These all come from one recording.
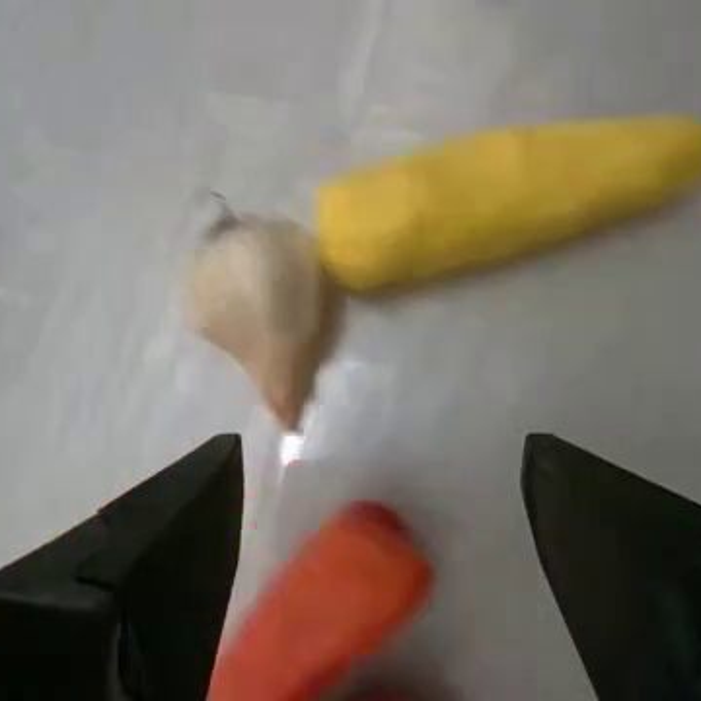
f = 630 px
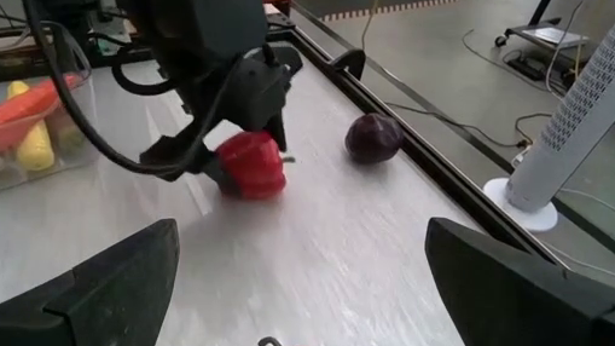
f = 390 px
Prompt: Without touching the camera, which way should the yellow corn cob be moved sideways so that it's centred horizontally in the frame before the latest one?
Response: left

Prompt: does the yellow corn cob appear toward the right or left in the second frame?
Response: left

